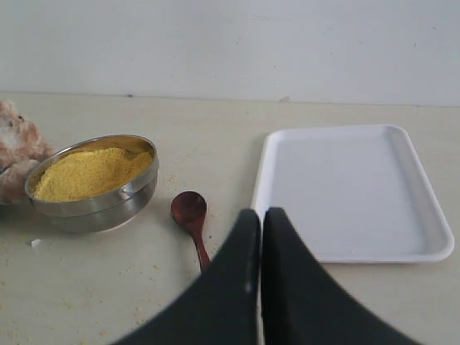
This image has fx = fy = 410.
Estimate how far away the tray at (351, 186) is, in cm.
44.9
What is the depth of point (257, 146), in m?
0.591
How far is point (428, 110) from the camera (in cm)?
64.0
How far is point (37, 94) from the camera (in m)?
0.892
